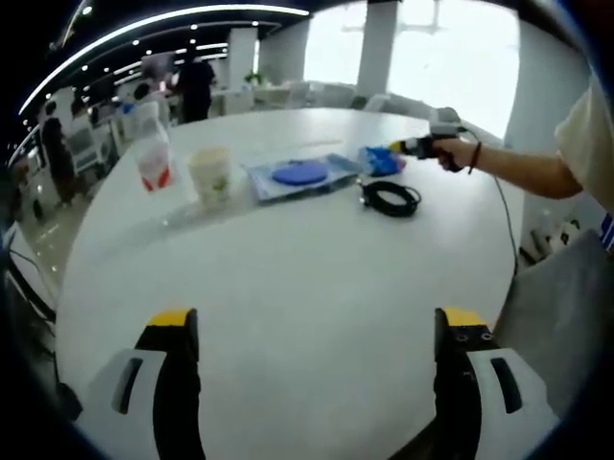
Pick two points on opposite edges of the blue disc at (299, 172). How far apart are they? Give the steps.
Actual size ≈ 10.6 cm
Endpoints: (271, 176), (327, 170)
Size in pixels = √((327 - 271)² + (176 - 170)²) = 56 px
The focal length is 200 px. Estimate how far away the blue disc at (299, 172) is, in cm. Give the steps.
Distance = focal length · actual size / size in pixels = 200 · 10.6 / 56 = 37.9 cm
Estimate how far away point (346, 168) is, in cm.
39.6
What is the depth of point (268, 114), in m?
0.874
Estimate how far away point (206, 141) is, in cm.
53.7
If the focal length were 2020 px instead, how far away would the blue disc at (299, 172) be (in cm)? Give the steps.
Distance = focal length · actual size / size in pixels = 2020 · 10.6 / 56 = 382.4 cm
